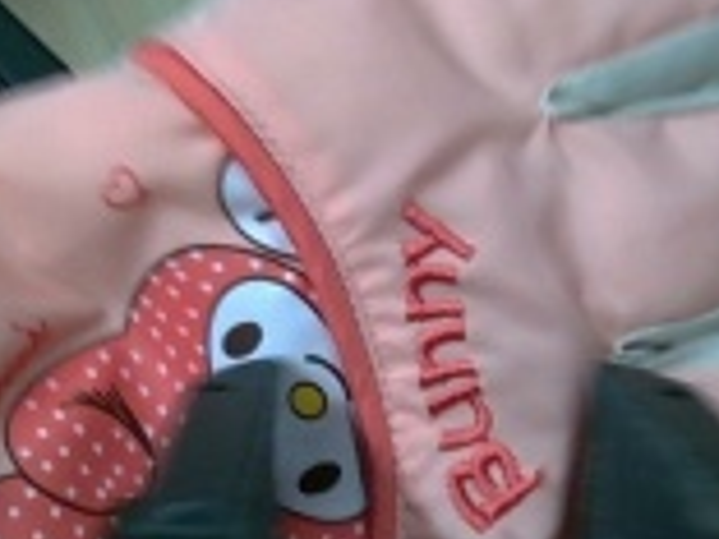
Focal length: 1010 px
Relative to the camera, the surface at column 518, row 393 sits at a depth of 103 millimeters.
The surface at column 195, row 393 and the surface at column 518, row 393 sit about 33 millimeters from each other.
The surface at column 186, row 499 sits 75 millimeters from the camera.
